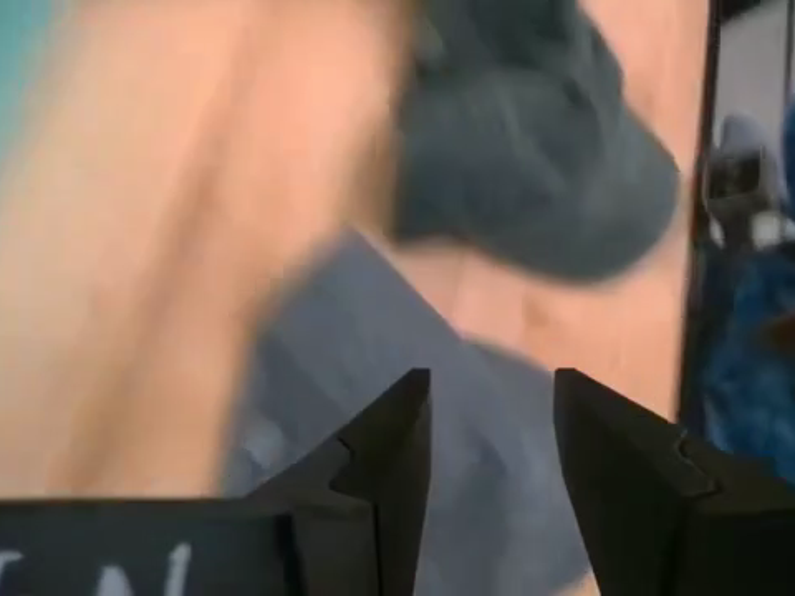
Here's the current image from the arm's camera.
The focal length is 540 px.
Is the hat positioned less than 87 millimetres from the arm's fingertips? Nope
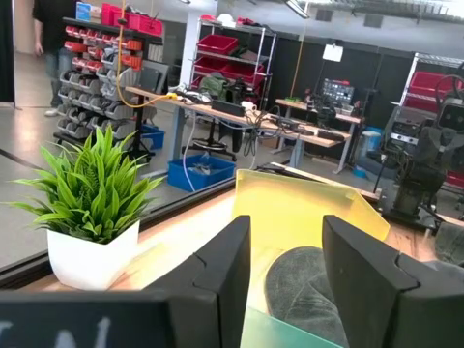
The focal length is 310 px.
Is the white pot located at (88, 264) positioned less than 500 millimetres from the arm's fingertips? Yep
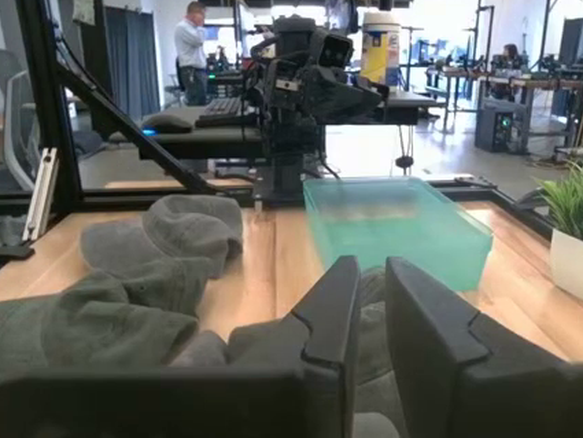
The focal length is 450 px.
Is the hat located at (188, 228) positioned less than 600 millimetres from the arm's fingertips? Yep
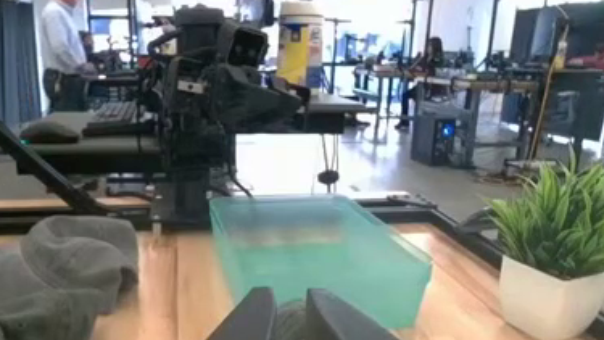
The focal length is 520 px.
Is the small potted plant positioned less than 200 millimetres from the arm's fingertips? Nope
